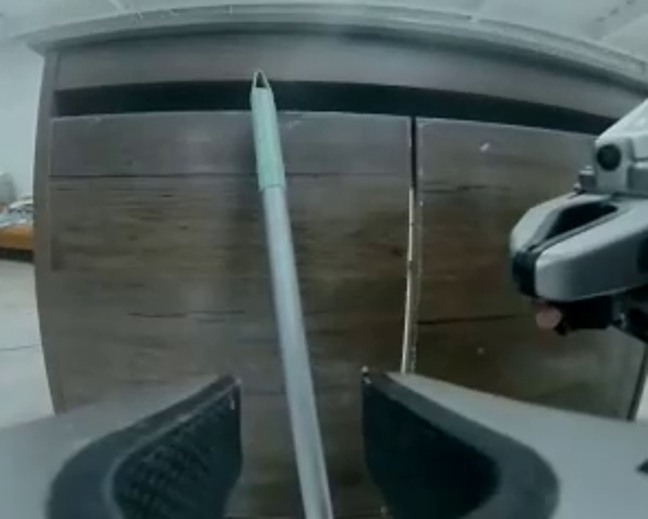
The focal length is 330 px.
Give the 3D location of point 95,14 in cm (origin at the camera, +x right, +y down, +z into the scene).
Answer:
(-254.7, -263.9, 251.8)

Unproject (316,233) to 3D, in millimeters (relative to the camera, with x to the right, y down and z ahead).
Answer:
(-7, -24, 305)

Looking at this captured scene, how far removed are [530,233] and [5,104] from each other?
4.91m

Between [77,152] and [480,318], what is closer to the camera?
[77,152]

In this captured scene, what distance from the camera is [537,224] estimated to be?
17.3 centimetres

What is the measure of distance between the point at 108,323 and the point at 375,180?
300mm

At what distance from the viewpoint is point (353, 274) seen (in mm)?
314

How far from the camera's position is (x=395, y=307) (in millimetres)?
323

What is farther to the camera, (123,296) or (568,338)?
(568,338)

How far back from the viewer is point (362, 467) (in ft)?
1.14

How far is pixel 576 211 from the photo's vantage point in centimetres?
17.8

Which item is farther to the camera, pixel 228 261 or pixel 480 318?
pixel 480 318

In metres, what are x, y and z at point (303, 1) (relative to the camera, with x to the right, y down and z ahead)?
(-0.183, -2.627, 2.726)

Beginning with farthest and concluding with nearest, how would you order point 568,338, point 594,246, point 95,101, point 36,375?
1. point 36,375
2. point 568,338
3. point 95,101
4. point 594,246

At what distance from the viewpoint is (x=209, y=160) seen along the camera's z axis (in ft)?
0.93

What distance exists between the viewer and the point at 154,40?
0.831 ft

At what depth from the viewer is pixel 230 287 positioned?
30.4 centimetres

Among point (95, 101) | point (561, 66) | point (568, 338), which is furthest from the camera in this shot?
point (568, 338)

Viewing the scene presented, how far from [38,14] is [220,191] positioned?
4.70 m

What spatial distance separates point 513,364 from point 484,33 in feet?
1.18

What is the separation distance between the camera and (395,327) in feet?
1.07

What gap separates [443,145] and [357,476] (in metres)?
0.37

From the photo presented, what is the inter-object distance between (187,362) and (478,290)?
30.1 centimetres
